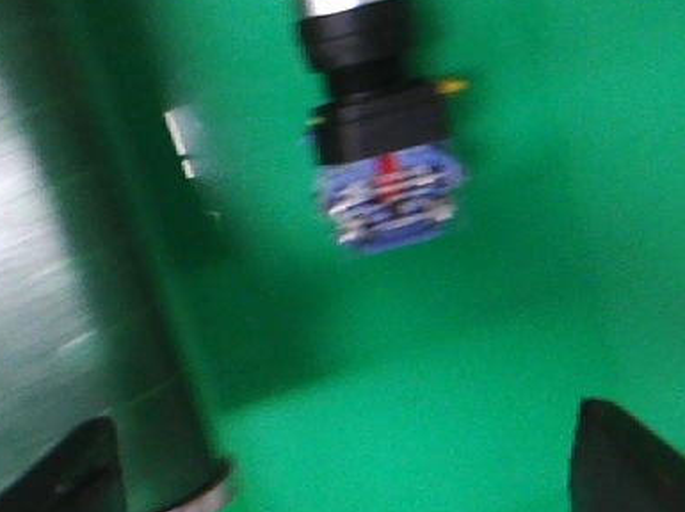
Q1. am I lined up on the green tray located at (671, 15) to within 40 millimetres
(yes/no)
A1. No.

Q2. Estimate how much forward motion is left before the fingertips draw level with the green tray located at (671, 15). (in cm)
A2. 15 centimetres.

